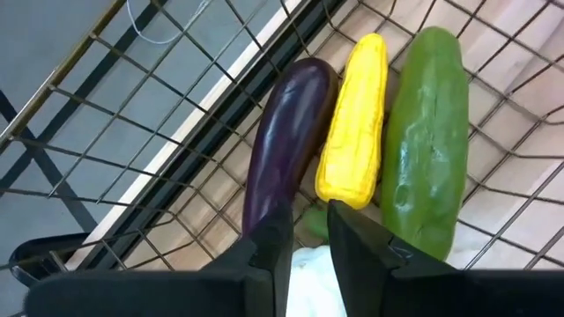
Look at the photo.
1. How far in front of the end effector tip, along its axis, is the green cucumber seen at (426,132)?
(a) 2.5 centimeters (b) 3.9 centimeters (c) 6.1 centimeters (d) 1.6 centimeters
c
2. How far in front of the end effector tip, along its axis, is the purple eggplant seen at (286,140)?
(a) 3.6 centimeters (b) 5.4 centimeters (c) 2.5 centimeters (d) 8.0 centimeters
d
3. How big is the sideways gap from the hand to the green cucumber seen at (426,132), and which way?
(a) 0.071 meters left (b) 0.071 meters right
b
